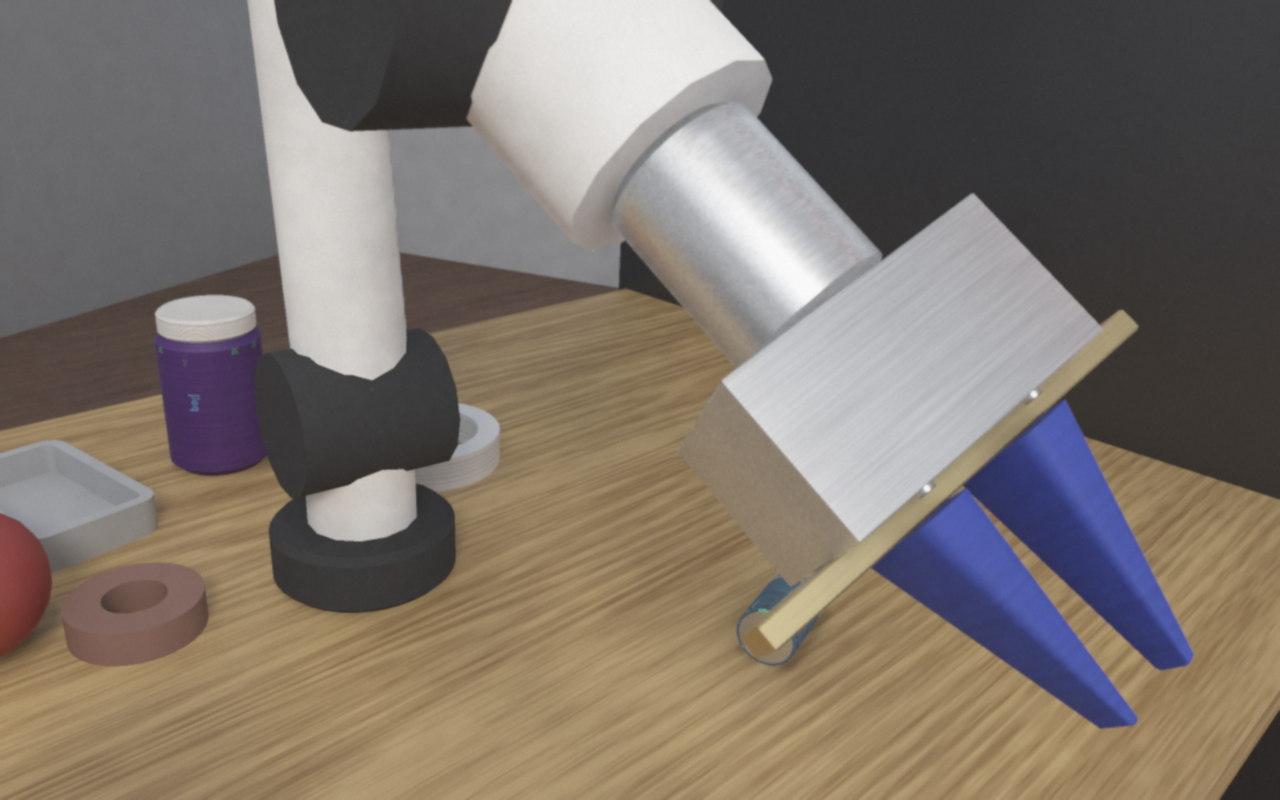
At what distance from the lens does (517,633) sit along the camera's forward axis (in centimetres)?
55.7

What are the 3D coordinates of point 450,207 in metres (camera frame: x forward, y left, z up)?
(4.425, 0.812, 0.825)

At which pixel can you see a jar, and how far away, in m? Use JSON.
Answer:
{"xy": [210, 383], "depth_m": 0.680}

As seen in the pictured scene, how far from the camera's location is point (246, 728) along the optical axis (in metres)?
0.478

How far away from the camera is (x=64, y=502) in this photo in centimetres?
66.0

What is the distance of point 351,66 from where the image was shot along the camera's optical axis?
0.232 meters

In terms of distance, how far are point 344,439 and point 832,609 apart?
288 millimetres

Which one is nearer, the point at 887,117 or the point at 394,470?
the point at 394,470

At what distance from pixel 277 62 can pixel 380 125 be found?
29.6 cm

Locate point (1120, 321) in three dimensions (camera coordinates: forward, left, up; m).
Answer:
(0.240, -0.112, 0.018)

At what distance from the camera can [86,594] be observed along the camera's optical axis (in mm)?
539

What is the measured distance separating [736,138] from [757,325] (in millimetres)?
41

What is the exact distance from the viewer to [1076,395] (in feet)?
2.769

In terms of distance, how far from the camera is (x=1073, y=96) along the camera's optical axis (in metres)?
0.790

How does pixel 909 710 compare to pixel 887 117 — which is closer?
pixel 909 710

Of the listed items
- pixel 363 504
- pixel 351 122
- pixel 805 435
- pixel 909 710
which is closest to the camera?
pixel 805 435

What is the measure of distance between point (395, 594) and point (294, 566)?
56 millimetres

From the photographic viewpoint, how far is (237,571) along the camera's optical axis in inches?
23.64
